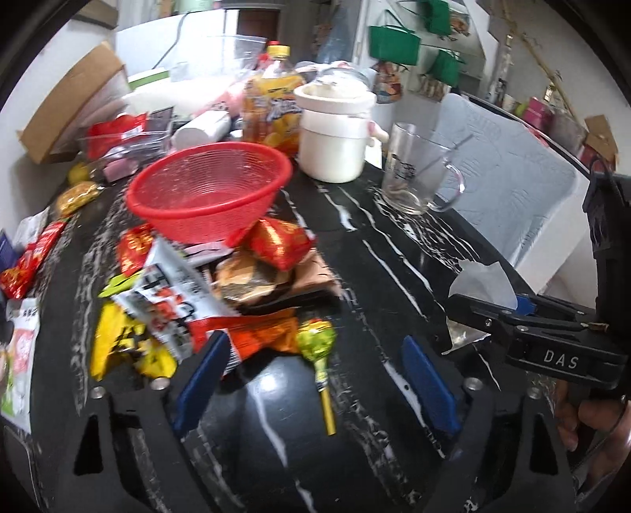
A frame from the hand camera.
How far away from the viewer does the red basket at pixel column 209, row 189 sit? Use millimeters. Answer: ~292mm
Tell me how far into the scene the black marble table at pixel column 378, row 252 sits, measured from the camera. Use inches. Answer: ~9.8in
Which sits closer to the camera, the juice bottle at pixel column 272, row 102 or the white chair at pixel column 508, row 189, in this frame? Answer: the juice bottle
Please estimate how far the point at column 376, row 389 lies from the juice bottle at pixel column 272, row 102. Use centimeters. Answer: ~36.5cm
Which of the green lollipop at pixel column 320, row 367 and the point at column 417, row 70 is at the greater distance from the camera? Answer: the point at column 417, row 70
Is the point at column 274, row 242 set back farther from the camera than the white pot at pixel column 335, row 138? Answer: no
